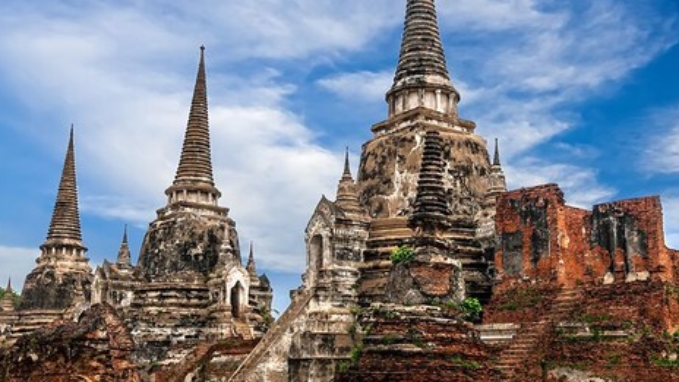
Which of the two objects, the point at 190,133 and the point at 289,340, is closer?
the point at 289,340

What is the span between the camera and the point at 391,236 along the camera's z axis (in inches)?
1320

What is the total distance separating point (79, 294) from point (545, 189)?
3146 cm

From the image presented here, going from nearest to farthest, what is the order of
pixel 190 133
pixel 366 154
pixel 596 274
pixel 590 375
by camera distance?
pixel 590 375 < pixel 596 274 < pixel 366 154 < pixel 190 133

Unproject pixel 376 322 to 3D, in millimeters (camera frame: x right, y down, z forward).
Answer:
(692, 2404, 15835)

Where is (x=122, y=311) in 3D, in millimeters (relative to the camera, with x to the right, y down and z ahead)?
(-10222, 5738, 42593)

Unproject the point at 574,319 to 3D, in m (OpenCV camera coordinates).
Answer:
(7.01, 3.84, 25.35)

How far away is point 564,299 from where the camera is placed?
1042 inches

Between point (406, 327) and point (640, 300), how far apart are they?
38.7ft

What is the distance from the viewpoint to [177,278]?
141 feet

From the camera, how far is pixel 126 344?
910 inches

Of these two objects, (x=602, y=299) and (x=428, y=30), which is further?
(x=428, y=30)

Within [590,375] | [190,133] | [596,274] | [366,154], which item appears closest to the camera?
[590,375]

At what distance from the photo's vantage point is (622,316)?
24.4 m

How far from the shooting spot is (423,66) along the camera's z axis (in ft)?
127

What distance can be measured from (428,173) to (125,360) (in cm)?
966

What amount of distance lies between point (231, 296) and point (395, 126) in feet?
36.9

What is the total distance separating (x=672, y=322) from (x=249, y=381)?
13582 mm

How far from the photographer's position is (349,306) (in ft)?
103

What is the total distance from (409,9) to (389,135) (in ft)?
21.0

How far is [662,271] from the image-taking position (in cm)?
2670

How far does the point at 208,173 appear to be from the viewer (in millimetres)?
46908

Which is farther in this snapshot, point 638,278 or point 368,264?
point 368,264
